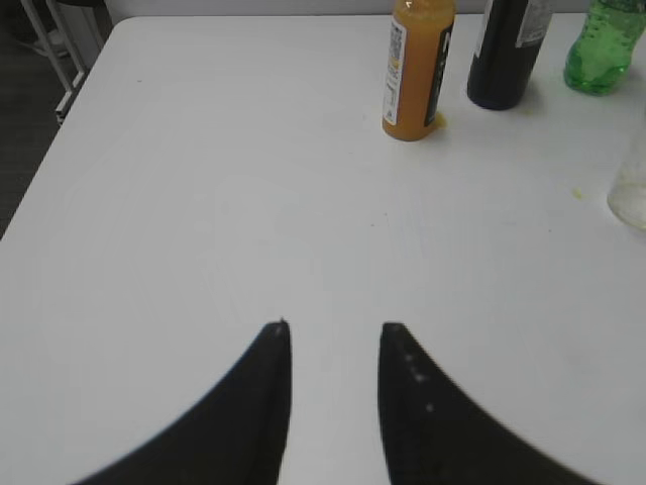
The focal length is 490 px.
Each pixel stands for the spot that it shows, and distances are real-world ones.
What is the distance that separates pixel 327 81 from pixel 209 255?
9.36 inches

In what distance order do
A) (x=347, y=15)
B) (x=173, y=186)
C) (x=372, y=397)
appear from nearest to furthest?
(x=372, y=397)
(x=173, y=186)
(x=347, y=15)

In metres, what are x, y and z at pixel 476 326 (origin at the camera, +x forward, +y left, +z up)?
(0.330, -0.100, -0.065)

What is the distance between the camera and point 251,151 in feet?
1.44

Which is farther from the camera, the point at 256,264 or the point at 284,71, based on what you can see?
the point at 284,71

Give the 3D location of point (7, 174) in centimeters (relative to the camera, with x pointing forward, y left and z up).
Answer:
(141.3, 90.0, 15.3)

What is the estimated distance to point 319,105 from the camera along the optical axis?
0.48 meters

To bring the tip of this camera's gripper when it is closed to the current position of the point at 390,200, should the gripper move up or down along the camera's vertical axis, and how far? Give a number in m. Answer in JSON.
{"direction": "up", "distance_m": 0.055}

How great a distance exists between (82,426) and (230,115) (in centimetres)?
29.2

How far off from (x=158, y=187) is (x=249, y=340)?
0.16 meters

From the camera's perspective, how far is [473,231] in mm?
382

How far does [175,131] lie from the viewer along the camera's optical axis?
0.46 meters

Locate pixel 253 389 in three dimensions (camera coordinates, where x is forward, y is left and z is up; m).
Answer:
(0.086, 0.013, -0.028)

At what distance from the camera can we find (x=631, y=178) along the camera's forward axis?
1.266ft

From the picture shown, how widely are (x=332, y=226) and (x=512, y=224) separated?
139 mm

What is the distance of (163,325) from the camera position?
32.9 centimetres

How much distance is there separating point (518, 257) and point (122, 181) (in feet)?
1.05

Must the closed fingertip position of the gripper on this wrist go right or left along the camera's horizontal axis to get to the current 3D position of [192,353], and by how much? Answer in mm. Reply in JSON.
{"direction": "left", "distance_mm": 88}

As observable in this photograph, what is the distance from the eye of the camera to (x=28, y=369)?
0.31 metres

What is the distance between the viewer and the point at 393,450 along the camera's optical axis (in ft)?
0.33

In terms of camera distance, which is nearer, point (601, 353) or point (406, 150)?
point (601, 353)

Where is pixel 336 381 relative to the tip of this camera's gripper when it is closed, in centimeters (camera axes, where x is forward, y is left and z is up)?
(18.5, -0.4, -6.2)

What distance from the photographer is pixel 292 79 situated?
0.51 meters

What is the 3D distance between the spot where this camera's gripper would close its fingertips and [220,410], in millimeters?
45

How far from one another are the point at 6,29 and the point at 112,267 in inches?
78.28

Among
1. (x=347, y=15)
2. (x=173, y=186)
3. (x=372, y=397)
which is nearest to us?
(x=372, y=397)

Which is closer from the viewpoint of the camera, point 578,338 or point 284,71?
point 578,338
